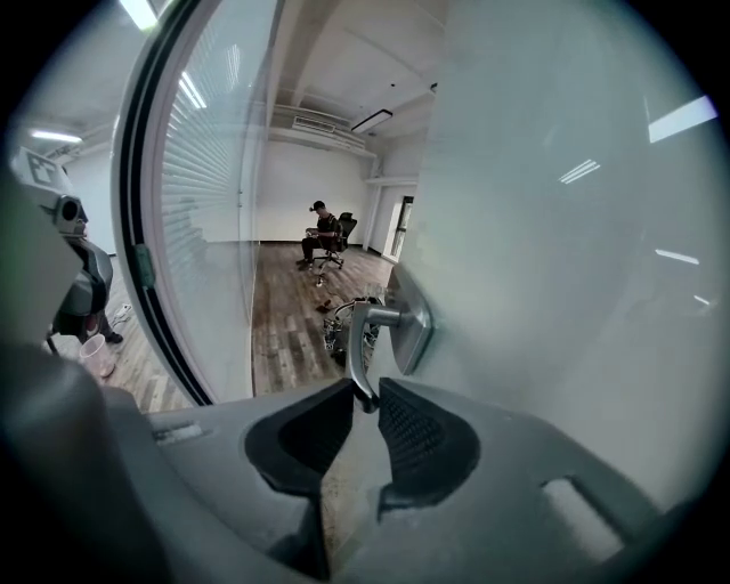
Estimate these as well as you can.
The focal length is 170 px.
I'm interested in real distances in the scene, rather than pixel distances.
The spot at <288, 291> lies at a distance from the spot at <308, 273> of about 0.72 meters.
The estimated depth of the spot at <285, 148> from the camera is 3.08 meters.
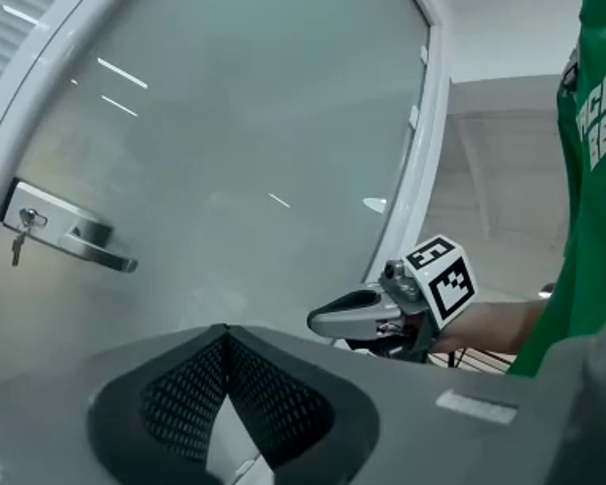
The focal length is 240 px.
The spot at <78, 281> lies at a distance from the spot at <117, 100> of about 0.29 meters.
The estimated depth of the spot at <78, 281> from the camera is 0.27 meters.
